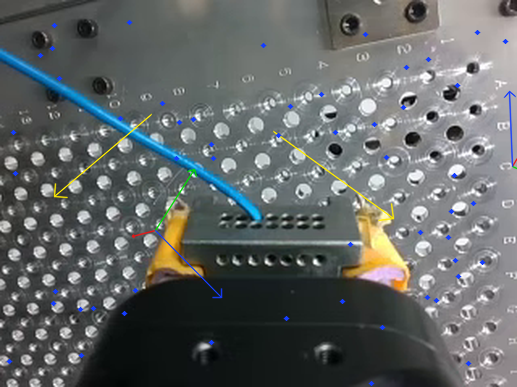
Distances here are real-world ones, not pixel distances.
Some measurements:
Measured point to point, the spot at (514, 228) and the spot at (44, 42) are 284 mm apart.
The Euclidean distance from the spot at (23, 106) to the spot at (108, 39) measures 71 mm.
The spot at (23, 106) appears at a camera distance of 297 mm.
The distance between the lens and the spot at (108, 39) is 275 mm.
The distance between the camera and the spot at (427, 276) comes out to 291 mm.
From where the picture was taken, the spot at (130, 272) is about 314 mm away.
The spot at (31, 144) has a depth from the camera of 303 mm.
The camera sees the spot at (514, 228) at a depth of 270 mm.
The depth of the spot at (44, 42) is 281 mm.
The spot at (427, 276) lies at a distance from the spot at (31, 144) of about 254 mm.
